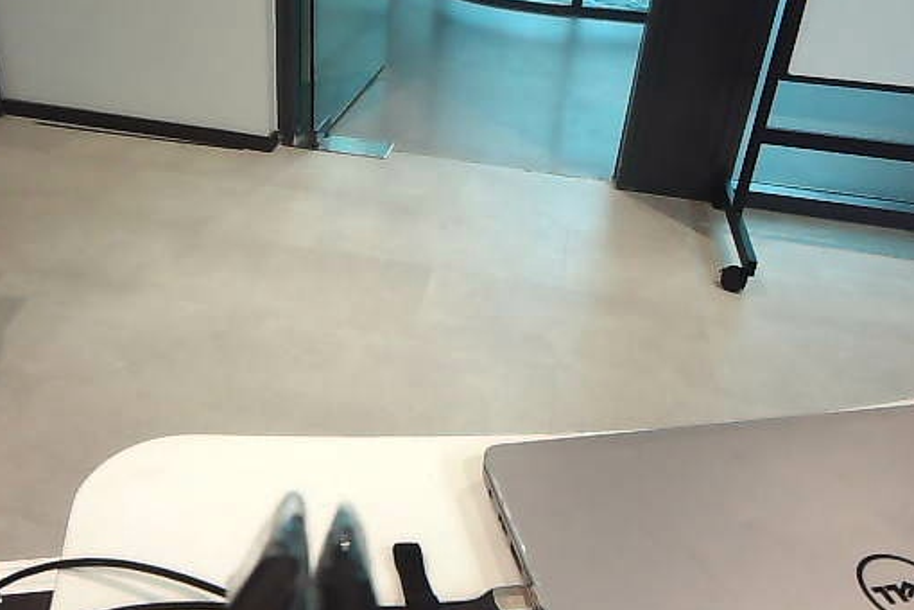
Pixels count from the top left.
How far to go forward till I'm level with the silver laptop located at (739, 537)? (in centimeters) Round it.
20
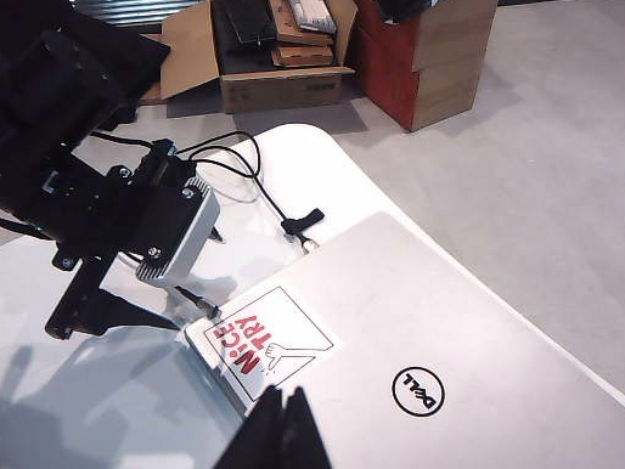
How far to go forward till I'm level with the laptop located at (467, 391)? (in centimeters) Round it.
23
